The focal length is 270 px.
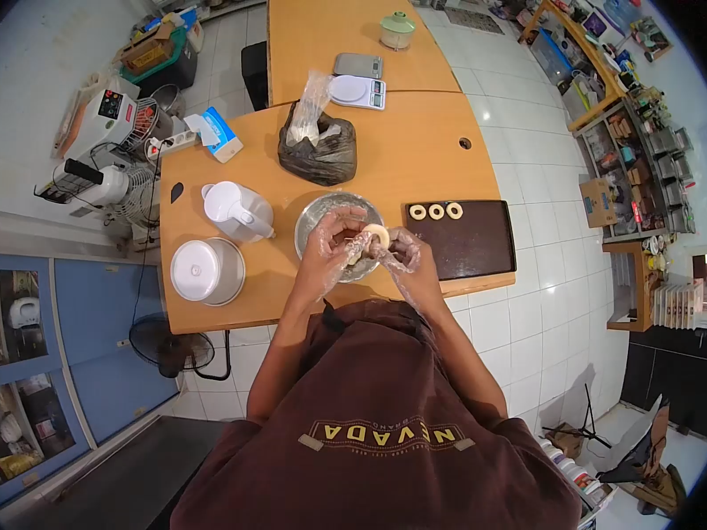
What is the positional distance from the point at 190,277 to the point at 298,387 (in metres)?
0.508

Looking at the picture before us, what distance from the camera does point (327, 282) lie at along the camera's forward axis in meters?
0.358

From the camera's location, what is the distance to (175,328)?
0.770 meters

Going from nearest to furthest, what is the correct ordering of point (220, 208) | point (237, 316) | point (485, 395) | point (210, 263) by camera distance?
point (485, 395) < point (220, 208) < point (210, 263) < point (237, 316)

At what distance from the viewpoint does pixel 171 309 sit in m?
0.759

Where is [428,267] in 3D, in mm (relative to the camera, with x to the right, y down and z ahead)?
(106, 3, 373)

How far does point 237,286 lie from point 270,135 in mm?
503

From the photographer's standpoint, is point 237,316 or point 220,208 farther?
point 237,316

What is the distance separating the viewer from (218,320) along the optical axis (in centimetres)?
76.5

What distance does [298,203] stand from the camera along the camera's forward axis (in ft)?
2.617

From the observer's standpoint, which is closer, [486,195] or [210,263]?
[210,263]

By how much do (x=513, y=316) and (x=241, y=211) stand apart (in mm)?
1647

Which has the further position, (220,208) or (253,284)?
(253,284)

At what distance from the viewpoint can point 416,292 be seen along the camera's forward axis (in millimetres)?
361

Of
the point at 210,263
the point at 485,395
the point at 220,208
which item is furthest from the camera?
the point at 210,263

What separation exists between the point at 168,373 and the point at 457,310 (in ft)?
5.269

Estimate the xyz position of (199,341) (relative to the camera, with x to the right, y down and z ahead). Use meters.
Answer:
(-0.841, 0.421, 1.282)

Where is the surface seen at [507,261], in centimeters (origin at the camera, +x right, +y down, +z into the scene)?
(50.9, -1.7, 79.8)

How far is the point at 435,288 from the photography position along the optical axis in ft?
1.225

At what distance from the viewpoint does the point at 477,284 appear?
0.801m

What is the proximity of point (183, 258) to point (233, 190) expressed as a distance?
24.9 centimetres

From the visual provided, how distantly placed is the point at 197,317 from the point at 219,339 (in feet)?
2.545

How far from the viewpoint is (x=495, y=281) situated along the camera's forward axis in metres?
0.791
